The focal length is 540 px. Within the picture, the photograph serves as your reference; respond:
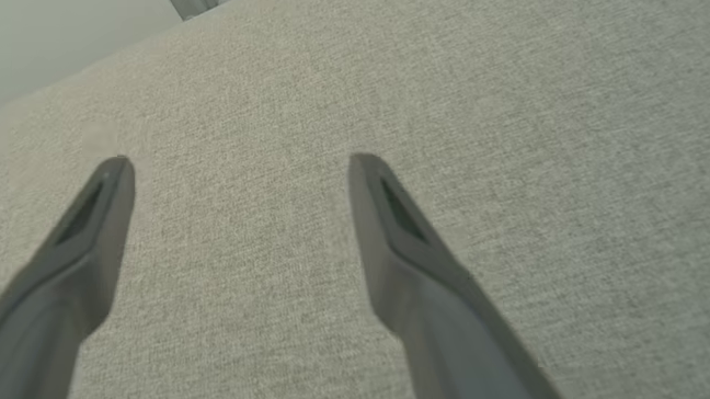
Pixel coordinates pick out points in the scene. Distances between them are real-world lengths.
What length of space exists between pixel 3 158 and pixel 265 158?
22.8cm

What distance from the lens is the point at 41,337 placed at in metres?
0.065

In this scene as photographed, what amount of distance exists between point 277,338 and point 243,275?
3.1cm

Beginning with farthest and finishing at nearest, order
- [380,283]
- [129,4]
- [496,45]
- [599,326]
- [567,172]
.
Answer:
[129,4] > [496,45] > [567,172] > [599,326] > [380,283]

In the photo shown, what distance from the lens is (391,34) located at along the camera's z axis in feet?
0.943

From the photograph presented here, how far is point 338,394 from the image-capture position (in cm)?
18.3

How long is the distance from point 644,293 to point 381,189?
0.112m

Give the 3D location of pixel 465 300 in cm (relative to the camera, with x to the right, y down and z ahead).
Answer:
(1.4, 1.3, 8.1)

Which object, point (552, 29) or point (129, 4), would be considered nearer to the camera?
point (552, 29)

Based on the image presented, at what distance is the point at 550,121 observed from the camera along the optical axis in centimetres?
22.4

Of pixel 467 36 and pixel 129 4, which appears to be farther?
pixel 129 4

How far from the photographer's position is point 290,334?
0.648 ft

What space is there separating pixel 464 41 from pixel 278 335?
160mm

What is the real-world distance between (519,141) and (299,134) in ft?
0.308

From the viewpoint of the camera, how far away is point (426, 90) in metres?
0.252

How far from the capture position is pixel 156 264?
0.233 metres

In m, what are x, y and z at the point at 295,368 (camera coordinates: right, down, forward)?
(-0.021, 0.057, 0.191)

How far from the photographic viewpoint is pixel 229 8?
0.397 meters

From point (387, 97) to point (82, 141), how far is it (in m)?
0.198

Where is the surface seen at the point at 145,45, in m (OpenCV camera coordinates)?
(-0.167, -0.124, 0.406)

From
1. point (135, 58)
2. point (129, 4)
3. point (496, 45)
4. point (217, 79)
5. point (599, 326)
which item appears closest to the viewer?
point (599, 326)

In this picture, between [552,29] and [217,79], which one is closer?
[552,29]

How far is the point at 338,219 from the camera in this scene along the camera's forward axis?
0.727 ft
